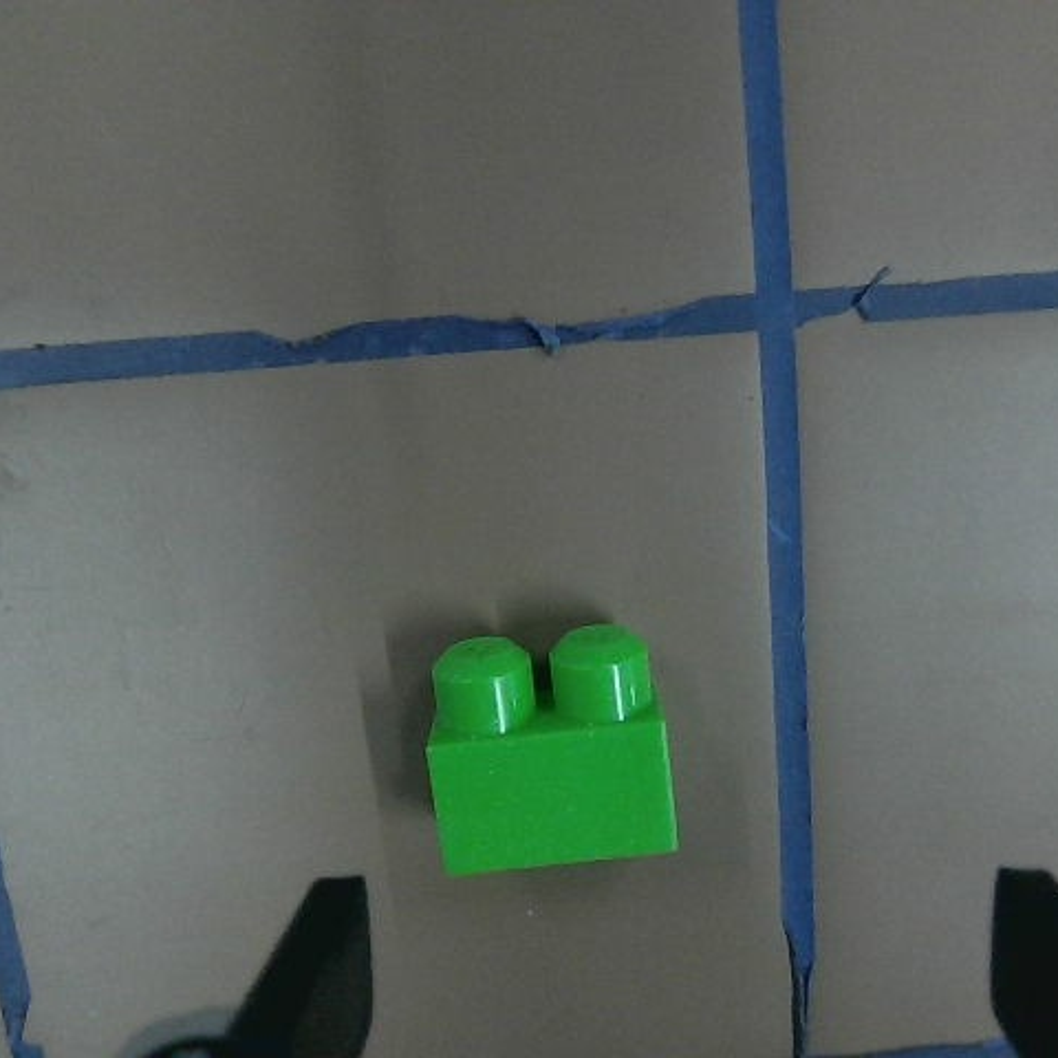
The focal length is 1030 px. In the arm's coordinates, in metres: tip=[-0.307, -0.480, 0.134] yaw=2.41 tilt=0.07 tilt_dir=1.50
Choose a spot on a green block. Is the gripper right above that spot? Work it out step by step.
Green block: pixel (554, 776)
Where the gripper would land: (629, 685)
Offset right in the image ≈ -0.020 m
Offset up in the image ≈ -0.024 m
Image right, in the arm's axes = (cos(yaw), sin(yaw)) = (cos(2.41), sin(2.41)) = (-0.744, 0.668)
Image up, in the arm's axes = (-sin(yaw), cos(yaw)) = (-0.668, -0.744)
Move = offset right × image right + offset up × image up = -0.020 × (-0.744, 0.668) + (-0.024) × (-0.668, -0.744) = (0.031, 0.004) m
New position = tip + move = (-0.307, -0.480) + (0.031, 0.004) = (-0.276, -0.476) m
Distance to move = √(0.031² + 0.004²) = 0.031 m
Lined up (within 0.02 m)? 0.031 ≥ 0.02, so no
